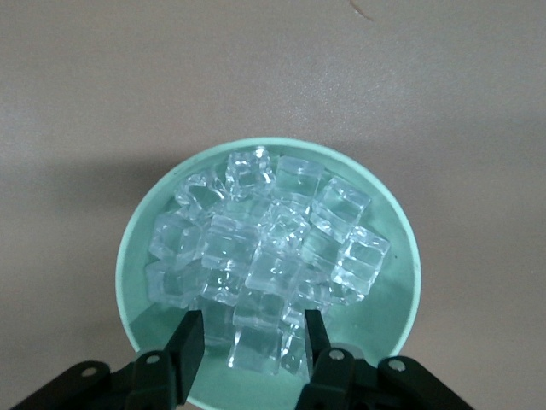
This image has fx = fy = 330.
How wide does the ice at (339, 204) measure (inches)?
1 inch.
What depth does the camera see the mint-green bowl at (376, 325) at (inches)?
6 inches.
Please tell me the depth of the ice at (339, 204) as seen from the camera. Use inches.
6 inches.
